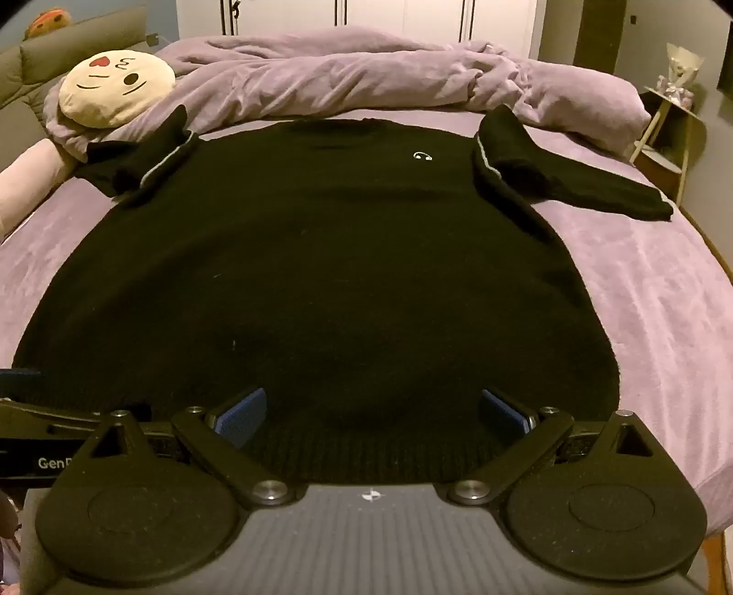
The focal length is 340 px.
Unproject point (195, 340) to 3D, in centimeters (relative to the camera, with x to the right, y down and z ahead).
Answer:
(-14.0, 2.8, 24.6)

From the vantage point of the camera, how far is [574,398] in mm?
211

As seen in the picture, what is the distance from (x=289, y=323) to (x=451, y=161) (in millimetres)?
357

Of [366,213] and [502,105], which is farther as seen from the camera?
[502,105]

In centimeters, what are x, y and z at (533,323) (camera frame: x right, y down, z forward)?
(13.1, 1.5, 25.5)

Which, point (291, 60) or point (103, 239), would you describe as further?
point (291, 60)

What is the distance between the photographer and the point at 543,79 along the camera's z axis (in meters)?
0.595

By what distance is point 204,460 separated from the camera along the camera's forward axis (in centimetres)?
6.4

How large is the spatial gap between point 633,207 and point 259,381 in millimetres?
577

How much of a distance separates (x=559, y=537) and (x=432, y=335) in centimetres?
21.3

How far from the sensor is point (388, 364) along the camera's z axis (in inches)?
9.31

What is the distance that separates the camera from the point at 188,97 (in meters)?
0.568

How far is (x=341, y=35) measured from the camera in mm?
785

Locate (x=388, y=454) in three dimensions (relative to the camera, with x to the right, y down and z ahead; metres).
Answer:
(0.011, 0.094, 0.201)

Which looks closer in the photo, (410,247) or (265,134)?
(410,247)

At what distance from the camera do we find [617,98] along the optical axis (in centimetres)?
51.2

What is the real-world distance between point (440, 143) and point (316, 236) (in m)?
0.312

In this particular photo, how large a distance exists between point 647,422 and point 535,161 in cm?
38.2

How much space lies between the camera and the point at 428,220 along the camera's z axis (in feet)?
1.141

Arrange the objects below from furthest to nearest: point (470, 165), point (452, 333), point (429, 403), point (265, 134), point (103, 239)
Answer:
1. point (265, 134)
2. point (470, 165)
3. point (103, 239)
4. point (452, 333)
5. point (429, 403)

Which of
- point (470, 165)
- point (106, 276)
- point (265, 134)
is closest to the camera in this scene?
point (106, 276)

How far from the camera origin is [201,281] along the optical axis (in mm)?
282

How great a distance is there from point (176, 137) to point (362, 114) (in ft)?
1.274
